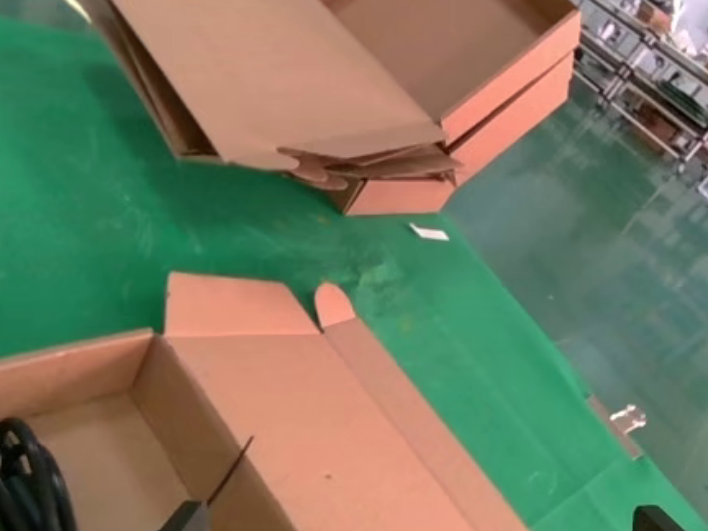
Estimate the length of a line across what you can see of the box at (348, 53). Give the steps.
Actual size: about 41.4 cm
Endpoints: (133, 82), (578, 23)
Size in pixels = sqrt((578 - 133)^2 + (82 - 23)^2) = 449 px
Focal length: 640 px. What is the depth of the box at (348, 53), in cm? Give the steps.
Depth = focal length * actual size / size in pixels = 640 * 41.4 / 449 = 59.0 cm
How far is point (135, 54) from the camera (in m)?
0.524
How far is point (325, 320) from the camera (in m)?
0.547
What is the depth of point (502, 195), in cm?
309.3
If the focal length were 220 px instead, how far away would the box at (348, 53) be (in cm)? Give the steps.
Depth = focal length * actual size / size in pixels = 220 * 41.4 / 449 = 20.3 cm
